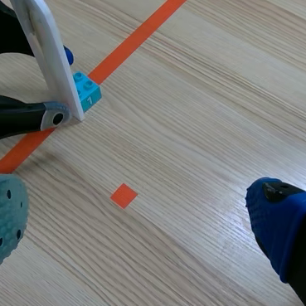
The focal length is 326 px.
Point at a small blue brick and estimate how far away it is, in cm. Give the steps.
Position in the image: (85, 90)
Edge pixels: (84, 74), (93, 104)
Span in pixels = √((93 - 84)² + (104 - 74)²) = 31 px
Actual span ≈ 3.5 cm
Distance from the camera = focal length · actual span / span in pixels = 326 · 3.5 / 31 = 36.8 cm
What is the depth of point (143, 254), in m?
0.298
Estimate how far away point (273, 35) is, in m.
0.400
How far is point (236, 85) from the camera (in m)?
0.371
